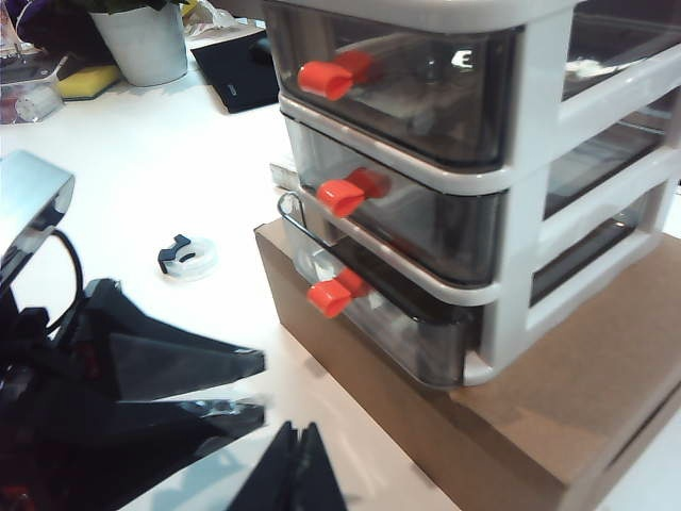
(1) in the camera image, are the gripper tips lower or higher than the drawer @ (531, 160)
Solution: Lower.
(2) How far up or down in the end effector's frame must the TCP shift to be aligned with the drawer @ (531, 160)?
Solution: Up 2.7 cm.
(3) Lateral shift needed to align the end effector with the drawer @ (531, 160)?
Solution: Right 6.5 cm.
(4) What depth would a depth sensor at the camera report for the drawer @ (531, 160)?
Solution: 15.3 cm.
